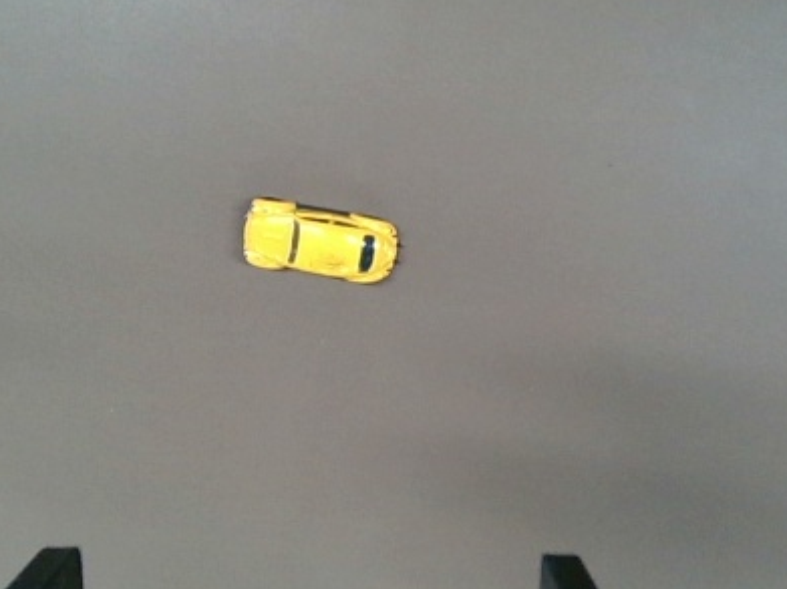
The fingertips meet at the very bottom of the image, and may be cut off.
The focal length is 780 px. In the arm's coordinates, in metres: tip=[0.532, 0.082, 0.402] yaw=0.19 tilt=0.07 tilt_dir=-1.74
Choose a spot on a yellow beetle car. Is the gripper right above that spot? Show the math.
Yellow beetle car: pixel (339, 244)
Where the gripper would land: (360, 275)
Error right in the image: about -0.014 m
Error up in the image: about 0.022 m
Image right, in the arm's axes = (cos(yaw), sin(yaw)) = (cos(0.19), sin(0.19)) = (0.982, 0.189)
Image up, in the arm's axes = (-sin(yaw), cos(yaw)) = (-0.189, 0.982)
Move = error right * image right + error up * image up = -0.014 * (0.982, 0.189) + 0.022 * (-0.189, 0.982) = (-0.018, 0.019) m
Goal = tip + move = (0.532, 0.082) + (-0.018, 0.019) = (0.514, 0.101) m
Length of the move = sqrt((-0.018)^2 + 0.019^2) = 0.026 m
Lined up (within 0.02 m)? 0.026 >= 0.02, so no
